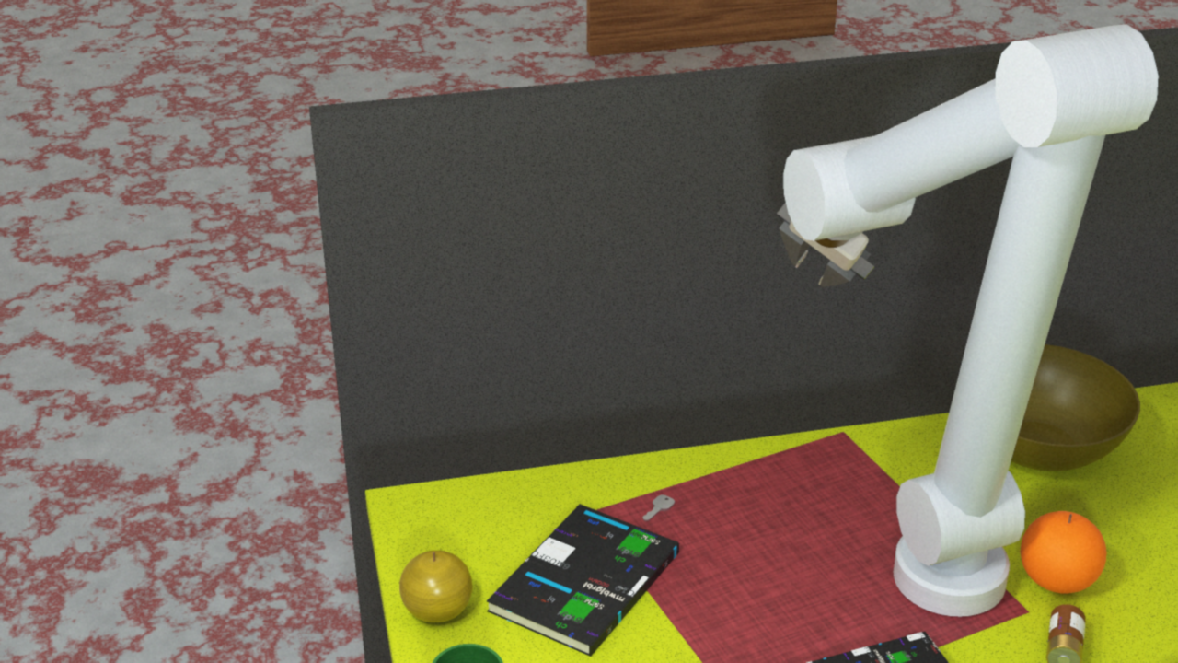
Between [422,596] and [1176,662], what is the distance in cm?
73.1

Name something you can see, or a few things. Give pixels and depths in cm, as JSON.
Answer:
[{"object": "key", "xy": [659, 506], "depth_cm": 179.5}, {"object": "battery", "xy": [1066, 634], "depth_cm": 159.1}]

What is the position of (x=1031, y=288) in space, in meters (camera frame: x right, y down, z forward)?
(0.379, -0.037, 1.427)

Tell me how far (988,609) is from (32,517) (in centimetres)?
211.7

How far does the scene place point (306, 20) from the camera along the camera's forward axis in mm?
5190

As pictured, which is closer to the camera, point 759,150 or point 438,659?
point 438,659

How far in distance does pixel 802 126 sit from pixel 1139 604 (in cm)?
68.9

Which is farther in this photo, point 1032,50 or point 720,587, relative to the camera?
point 720,587

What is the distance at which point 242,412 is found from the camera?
347.0cm

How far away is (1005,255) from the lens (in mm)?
1422

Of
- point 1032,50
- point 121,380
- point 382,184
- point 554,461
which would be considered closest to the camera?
point 1032,50

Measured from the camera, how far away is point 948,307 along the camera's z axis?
87.11 inches

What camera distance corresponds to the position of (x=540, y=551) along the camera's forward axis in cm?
171.8

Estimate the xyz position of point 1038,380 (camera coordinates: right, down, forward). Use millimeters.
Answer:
(524, 57, 1940)

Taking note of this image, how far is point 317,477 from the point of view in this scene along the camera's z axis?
329.1 cm

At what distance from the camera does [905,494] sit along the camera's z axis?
1654mm

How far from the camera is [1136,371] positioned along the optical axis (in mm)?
2348

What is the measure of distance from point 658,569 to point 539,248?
0.49 metres
